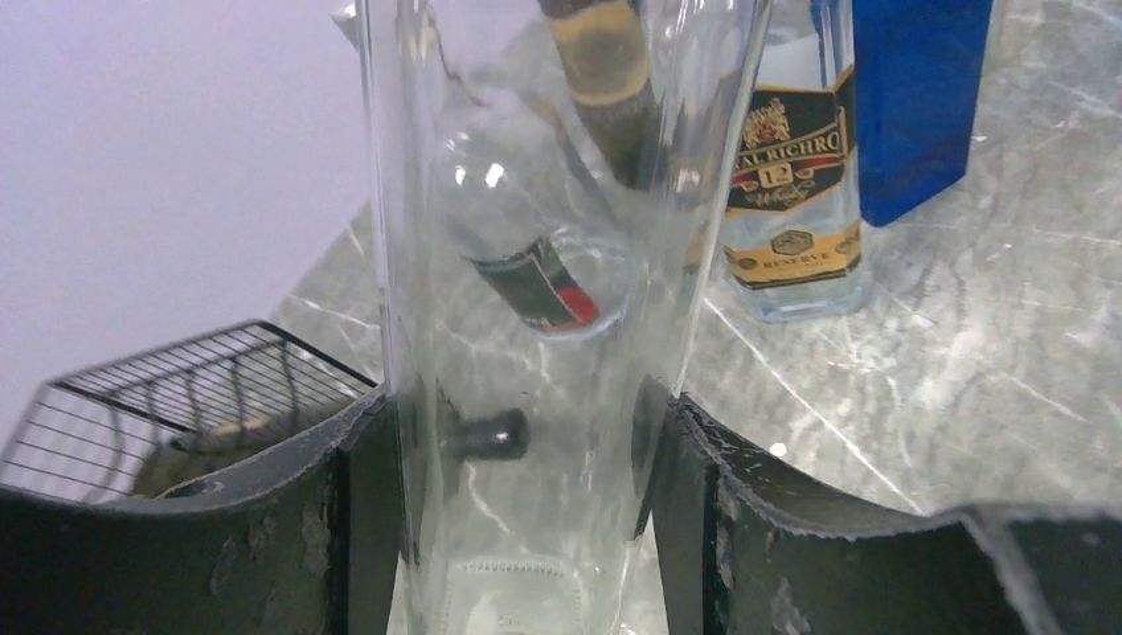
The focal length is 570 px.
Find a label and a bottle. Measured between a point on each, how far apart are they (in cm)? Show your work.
Label: pixel (805, 257), depth ≈ 27.5 cm
Bottle: pixel (793, 214), depth ≈ 25.1 cm
Offset across the image ≈ 2.2 cm
Depth offset = 27.5 − 25.1 = 2.4 cm
Distance = √(offset across the image² + depth offset²) = √(2.2² + 2.4²) = 3.3 cm
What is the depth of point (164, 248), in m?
0.491
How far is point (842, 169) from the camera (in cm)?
22.7
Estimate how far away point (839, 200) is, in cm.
24.3
